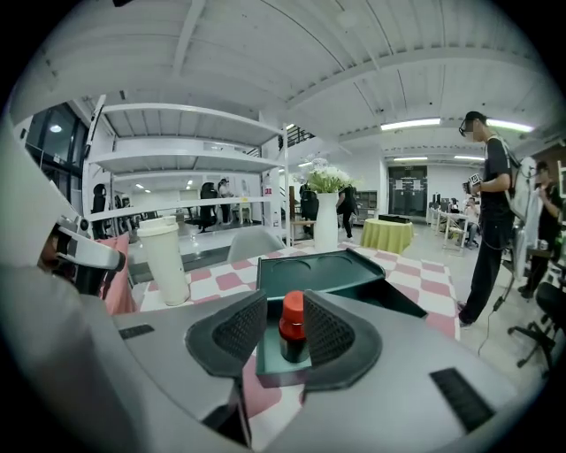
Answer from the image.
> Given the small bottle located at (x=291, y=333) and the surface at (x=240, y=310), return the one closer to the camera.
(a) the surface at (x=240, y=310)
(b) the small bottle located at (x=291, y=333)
(a) the surface at (x=240, y=310)
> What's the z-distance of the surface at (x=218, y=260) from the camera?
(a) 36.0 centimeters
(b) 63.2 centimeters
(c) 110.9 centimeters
(c) 110.9 centimeters
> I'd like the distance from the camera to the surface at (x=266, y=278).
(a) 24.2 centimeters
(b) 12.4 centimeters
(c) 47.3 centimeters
(a) 24.2 centimeters
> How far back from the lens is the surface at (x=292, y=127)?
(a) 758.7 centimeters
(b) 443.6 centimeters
(b) 443.6 centimeters
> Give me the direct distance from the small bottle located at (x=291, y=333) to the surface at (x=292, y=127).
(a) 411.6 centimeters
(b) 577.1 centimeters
(b) 577.1 centimeters
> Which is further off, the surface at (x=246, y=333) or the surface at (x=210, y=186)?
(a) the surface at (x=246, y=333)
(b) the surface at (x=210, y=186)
(b) the surface at (x=210, y=186)
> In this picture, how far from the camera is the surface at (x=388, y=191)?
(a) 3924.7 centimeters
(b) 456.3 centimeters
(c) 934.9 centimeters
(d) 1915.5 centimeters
(b) 456.3 centimeters
